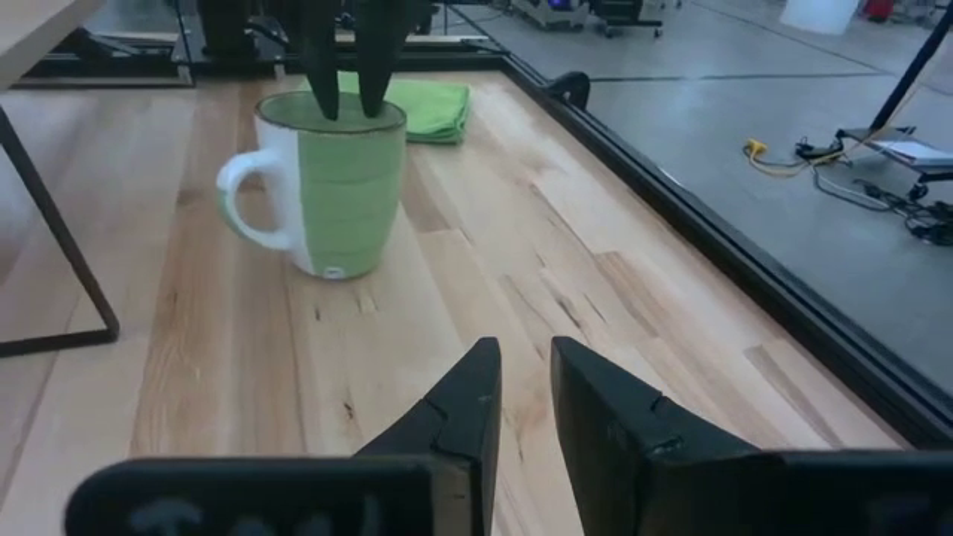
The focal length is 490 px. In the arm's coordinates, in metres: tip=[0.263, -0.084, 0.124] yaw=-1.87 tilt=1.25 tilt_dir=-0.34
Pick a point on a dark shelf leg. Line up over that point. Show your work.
Dark shelf leg: pixel (51, 343)
Spot straight below the gripper: below the picture
Offset right in the picture ≈ -0.231 m
Offset up in the picture ≈ 0.108 m
Picture right, in the arm's axes = (cos(yaw), sin(yaw)) = (cos(-1.87), sin(-1.87)) = (-0.295, -0.956)
Picture up, in the arm's axes = (-sin(yaw), cos(yaw)) = (0.956, -0.295)
Move = offset right × picture right + offset up × picture up = -0.231 × (-0.295, -0.956) + 0.108 × (0.956, -0.295) = (0.171, 0.189) m
Goal = tip + move = (0.263, -0.084) + (0.171, 0.189) = (0.434, 0.105) m
Distance to move = √(0.171² + 0.189²) = 0.255 m
Lined up before the move (within 0.02 m)? 0.255 ≥ 0.02, so no
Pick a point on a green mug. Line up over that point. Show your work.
Green mug: pixel (329, 163)
Spot straight below the gripper: below the picture
Offset right in the picture ≈ -0.086 m
Offset up in the picture ≈ 0.166 m
Picture right, in the arm's axes = (cos(yaw), sin(yaw)) = (cos(-1.87), sin(-1.87)) = (-0.295, -0.956)
Picture up, in the arm's axes = (-sin(yaw), cos(yaw)) = (0.956, -0.295)
Move = offset right × picture right + offset up × picture up = -0.086 × (-0.295, -0.956) + 0.166 × (0.956, -0.295) = (0.184, 0.033) m
Goal = tip + move = (0.263, -0.084) + (0.184, 0.033) = (0.447, -0.051) m
Distance to move = √(0.184² + 0.033²) = 0.187 m
Lined up before the move (within 0.02 m)? 0.187 ≥ 0.02, so no
